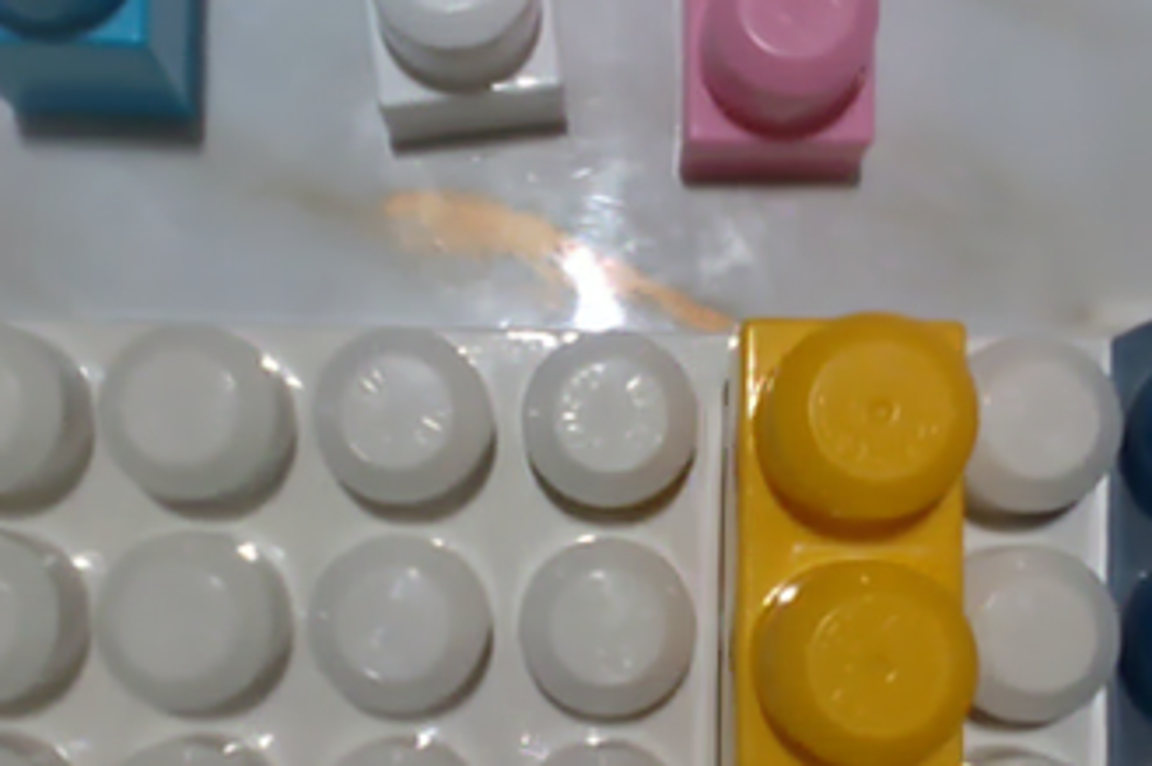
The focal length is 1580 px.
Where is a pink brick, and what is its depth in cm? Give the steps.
Location: (779, 50)
Edges: (689, 33), (875, 36)
Size in pixels = sqrt((875 - 689)**2 + (36 - 33)**2) = 186 px
Real size ~ 2.9 cm
Depth = focal length * real size / size in pixels = 1580 * 2.9 / 186 = 24.6 cm
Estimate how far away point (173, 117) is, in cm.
27.9
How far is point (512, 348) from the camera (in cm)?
25.7
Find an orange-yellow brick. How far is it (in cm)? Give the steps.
Location: (856, 435)
Edges: (737, 652), (971, 652)
Size in pixels = 971 - 737 = 234 px
Real size ~ 2.9 cm
Depth = focal length * real size / size in pixels = 1580 * 2.9 / 234 = 19.6 cm
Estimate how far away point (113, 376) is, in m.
0.240
